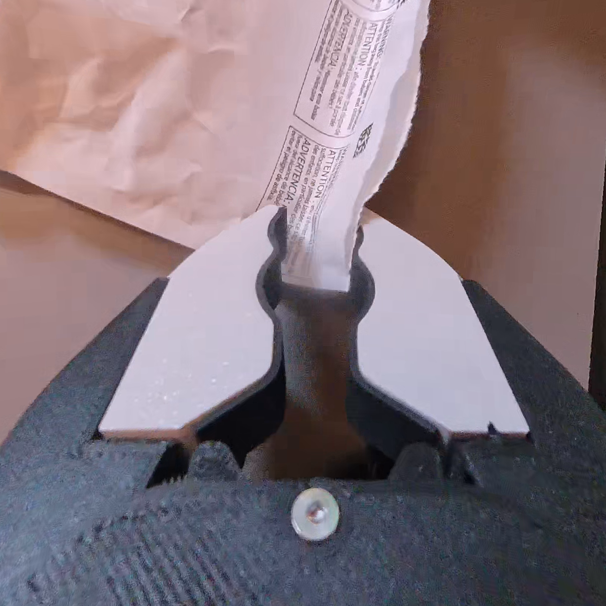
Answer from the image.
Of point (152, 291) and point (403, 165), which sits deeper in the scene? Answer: Point (403, 165) lies farther out.
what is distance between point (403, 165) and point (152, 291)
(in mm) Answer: 120 millimeters
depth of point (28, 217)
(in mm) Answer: I'd say 139 millimeters.
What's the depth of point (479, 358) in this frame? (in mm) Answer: Estimated at 77 millimeters.
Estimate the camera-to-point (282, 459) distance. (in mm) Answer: About 158 millimeters.
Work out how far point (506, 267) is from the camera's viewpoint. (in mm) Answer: About 175 millimeters.
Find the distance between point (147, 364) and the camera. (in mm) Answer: Somewhere near 77 millimeters.
